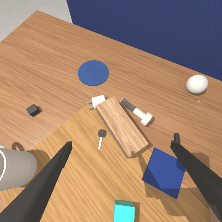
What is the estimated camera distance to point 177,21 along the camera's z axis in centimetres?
53.5

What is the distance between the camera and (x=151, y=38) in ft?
2.139

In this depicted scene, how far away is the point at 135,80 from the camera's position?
1.454 ft

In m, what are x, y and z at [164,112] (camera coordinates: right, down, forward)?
(0.163, 0.003, 0.401)

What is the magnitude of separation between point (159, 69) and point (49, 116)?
15.41 inches

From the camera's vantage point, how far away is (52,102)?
41.4cm

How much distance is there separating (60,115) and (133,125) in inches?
8.53

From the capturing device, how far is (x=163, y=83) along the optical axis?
43.9cm

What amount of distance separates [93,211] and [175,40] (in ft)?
2.349

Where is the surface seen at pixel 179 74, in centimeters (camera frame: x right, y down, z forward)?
(23.4, -12.5, 45.1)

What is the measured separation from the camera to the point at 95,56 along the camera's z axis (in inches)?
18.96

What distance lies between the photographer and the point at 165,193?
31.6 cm

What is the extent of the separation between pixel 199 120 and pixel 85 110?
341 mm

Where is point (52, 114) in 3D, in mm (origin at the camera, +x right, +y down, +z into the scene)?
(-174, 8, 400)

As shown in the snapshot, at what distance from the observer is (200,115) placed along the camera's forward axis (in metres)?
0.396

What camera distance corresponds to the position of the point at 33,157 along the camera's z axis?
1.149ft

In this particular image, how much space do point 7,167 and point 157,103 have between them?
39.5 centimetres
